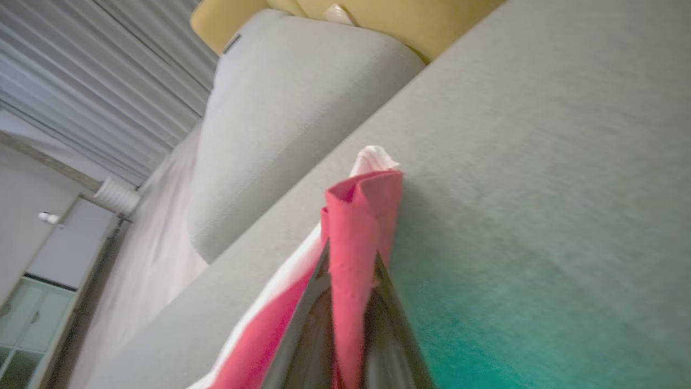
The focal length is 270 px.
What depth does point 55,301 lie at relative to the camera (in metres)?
1.671

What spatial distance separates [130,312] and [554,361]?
1.912 metres

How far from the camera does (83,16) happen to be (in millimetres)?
2564

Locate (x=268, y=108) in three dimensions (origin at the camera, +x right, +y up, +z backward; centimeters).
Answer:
(-15.0, 16.6, -53.9)

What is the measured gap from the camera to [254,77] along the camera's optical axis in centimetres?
75.2

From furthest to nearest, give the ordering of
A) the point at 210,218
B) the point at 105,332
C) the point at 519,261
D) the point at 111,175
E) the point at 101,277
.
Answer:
the point at 111,175, the point at 101,277, the point at 105,332, the point at 210,218, the point at 519,261

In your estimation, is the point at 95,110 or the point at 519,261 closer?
the point at 519,261

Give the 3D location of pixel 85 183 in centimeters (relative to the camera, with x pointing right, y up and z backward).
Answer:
(-266.5, 11.6, -269.9)

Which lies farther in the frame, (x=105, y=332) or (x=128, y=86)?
(x=128, y=86)

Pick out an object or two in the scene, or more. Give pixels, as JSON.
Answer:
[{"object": "red cloth", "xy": [359, 217]}]

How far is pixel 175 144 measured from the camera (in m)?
3.427

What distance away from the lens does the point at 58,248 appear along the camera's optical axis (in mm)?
1894

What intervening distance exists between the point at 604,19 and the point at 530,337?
20.5 cm

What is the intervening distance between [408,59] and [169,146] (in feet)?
12.377

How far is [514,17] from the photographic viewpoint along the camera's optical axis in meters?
0.232

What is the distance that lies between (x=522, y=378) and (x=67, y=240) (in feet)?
9.643

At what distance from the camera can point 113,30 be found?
8.865 ft

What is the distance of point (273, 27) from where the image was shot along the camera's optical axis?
1.133 m
